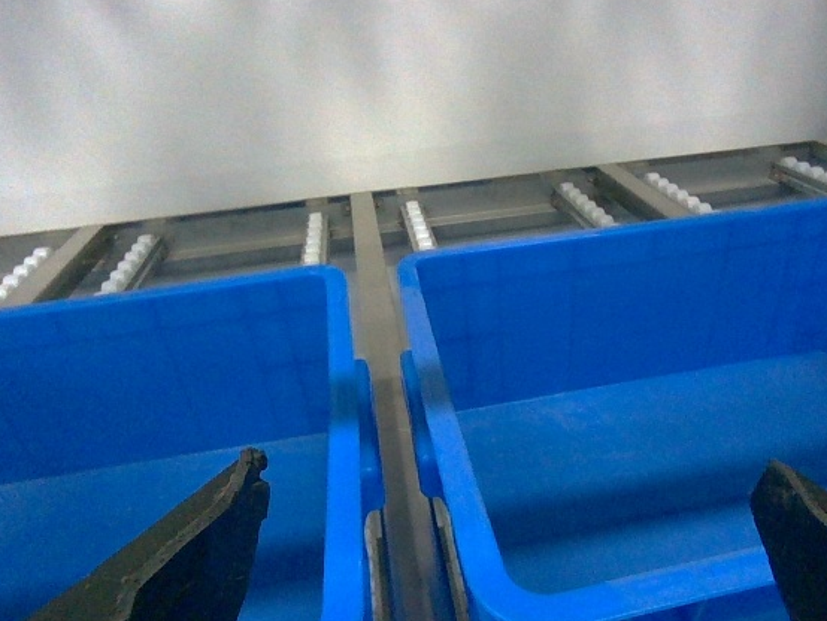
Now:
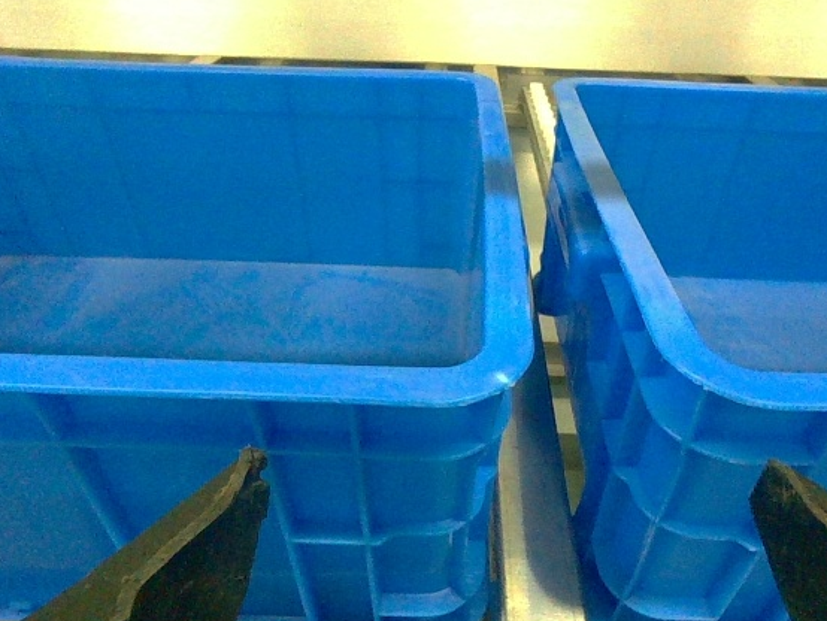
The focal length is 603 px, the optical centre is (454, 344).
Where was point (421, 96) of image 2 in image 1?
[280, 293]
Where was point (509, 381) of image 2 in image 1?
out of view
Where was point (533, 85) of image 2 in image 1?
[409, 204]
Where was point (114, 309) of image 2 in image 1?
[8, 543]
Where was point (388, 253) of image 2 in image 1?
[280, 426]
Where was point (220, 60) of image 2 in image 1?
[100, 233]
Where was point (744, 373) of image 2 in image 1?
[537, 601]
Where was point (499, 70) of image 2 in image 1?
[374, 196]
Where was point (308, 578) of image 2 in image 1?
out of view
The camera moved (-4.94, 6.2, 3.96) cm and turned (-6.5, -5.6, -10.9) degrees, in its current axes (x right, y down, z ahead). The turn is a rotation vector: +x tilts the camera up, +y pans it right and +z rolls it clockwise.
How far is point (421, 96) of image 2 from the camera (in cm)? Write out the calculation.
Match in image 1: (280, 293)
Lens distortion: small
With the camera's turn undone = (280, 293) rotated by (6.5, 5.6, 10.9) degrees = (358, 199)
Shift in y = 199 − 96 = 103 px
Pixels from centre = 199 − 344 = -145 px
Depth = (focal length × move down − pixels from centre × move ahead) / shift = (603 × 6.2 − (-145) × 3.96) / 103 = (3738.6 − (-574.2)) / 103 = 4312.8 / 103 = 41.9 cm
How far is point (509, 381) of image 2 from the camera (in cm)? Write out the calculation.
Match in image 1: out of view, so can't triangulate
Estimated depth ≈ 16.8 cm
